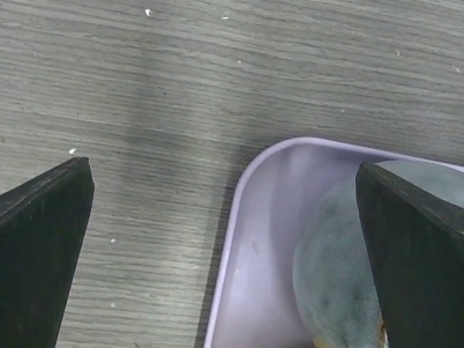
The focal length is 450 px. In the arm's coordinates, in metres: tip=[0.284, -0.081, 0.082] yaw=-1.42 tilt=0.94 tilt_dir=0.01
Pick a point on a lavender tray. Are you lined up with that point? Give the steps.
Lavender tray: pixel (256, 327)
Spot straight below the gripper: (197, 160)
Gap right in the picture ≈ 0.029 m
Gap up in the picture ≈ -0.081 m
Picture right, in the arm's axes = (cos(yaw), sin(yaw)) = (cos(-1.42), sin(-1.42)) = (0.150, -0.989)
Picture up, in the arm's axes = (-sin(yaw), cos(yaw)) = (0.989, 0.150)
Move = gap right × picture right + gap up × picture up = 0.029 × (0.150, -0.989) + (-0.081) × (0.989, 0.150) = (-0.076, -0.041) m
Goal = tip + move = (0.284, -0.081) + (-0.076, -0.041) = (0.208, -0.122) m
Distance to move = √((-0.076)² + (-0.041)²) = 0.086 m
Lined up (within 0.02 m)? 0.086 ≥ 0.02, so no
